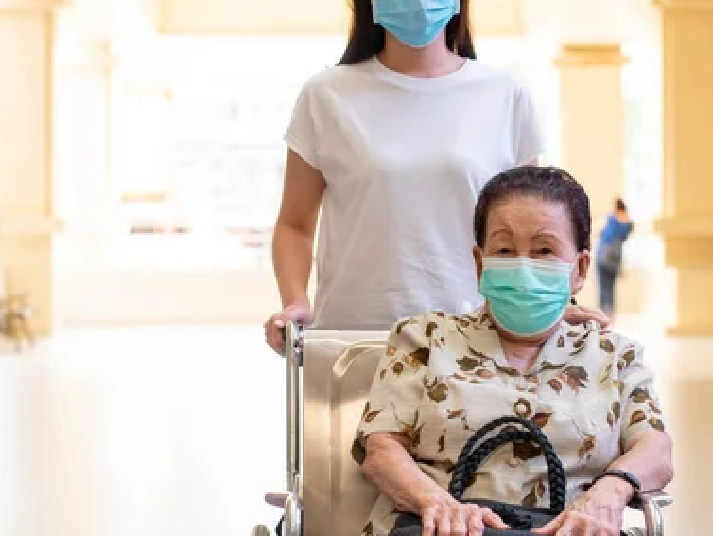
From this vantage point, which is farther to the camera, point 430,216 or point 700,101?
point 700,101

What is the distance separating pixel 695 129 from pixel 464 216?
52.7 feet

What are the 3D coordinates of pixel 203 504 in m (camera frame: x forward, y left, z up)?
(6.50, 0.62, -0.95)

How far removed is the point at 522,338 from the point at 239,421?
6961 mm

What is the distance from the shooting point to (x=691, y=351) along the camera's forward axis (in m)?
15.8

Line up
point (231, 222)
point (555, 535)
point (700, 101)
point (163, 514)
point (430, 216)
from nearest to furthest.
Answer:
point (555, 535), point (430, 216), point (163, 514), point (700, 101), point (231, 222)

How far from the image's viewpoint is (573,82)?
78.0ft

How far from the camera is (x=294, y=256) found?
3072 millimetres

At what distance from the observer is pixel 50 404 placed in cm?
1070

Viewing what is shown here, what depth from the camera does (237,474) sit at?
7.33 m

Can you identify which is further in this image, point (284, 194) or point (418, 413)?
point (284, 194)

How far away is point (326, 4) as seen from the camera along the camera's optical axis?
22.9 meters

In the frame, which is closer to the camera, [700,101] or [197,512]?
[197,512]

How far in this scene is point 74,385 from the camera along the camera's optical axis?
12.1 metres

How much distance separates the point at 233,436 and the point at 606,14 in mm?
13608

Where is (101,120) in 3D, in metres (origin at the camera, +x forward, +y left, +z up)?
(24.60, 3.93, 2.27)

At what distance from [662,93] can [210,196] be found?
763 inches

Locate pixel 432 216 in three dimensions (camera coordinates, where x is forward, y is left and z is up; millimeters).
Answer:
(2893, -136, 92)

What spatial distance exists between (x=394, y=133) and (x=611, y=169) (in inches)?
840

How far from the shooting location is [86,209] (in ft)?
85.2

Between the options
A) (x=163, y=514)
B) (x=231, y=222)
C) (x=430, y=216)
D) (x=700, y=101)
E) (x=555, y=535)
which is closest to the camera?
(x=555, y=535)

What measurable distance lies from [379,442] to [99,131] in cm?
2263

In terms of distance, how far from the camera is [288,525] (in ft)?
8.30
